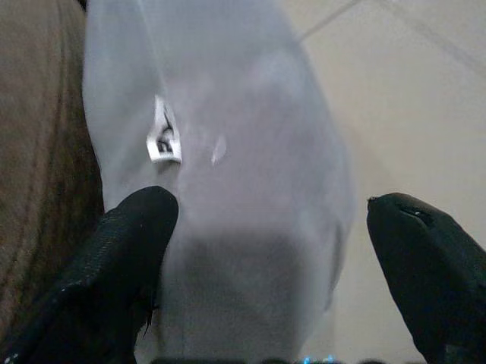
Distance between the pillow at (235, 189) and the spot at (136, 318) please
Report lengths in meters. That's roughly 0.047 meters.
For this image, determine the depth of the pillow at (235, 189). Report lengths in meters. Close to 0.103 meters.
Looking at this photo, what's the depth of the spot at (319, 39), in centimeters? 57.8 centimeters or so.
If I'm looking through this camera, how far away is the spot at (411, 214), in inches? Depth: 3.2 inches.
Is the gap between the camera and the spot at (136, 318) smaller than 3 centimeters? No
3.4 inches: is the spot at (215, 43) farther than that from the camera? Yes
